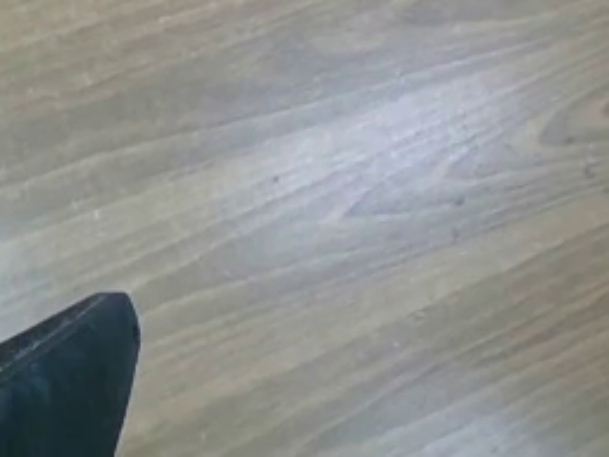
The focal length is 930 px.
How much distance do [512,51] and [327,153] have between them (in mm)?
95

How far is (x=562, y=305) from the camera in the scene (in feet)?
1.23

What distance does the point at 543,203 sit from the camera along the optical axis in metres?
0.38

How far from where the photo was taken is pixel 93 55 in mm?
349

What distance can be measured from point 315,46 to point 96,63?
3.23 inches

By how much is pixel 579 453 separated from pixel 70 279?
0.676 ft

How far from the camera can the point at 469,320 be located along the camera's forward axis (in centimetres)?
36.4

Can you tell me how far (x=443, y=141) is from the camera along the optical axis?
37.4cm

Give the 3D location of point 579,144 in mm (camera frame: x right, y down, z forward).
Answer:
(118, -36, 387)

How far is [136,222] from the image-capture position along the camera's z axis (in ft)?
1.13

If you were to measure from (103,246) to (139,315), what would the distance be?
0.089 feet

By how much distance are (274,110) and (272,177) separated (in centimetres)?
2.6

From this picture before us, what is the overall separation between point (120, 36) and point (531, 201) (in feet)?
0.57

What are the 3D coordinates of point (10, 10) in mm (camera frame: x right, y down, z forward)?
(-103, -78, 346)

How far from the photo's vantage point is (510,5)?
0.39 metres

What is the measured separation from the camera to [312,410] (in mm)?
346

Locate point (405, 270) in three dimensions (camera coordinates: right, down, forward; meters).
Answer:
(0.040, 0.016, 0.362)

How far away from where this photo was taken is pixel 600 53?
396 mm
